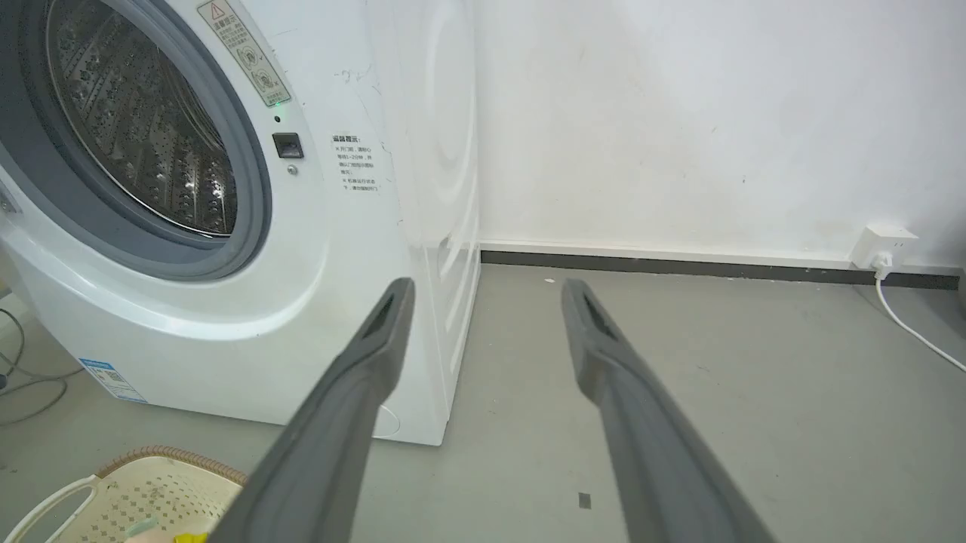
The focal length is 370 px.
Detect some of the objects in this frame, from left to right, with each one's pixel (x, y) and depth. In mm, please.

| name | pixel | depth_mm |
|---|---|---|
| beige plastic laundry basket | [186, 492] | 474 |
| white washing machine | [204, 204] | 574 |
| white wall socket | [875, 240] | 774 |
| white power plug | [882, 263] | 773 |
| white power cable | [883, 264] | 771 |

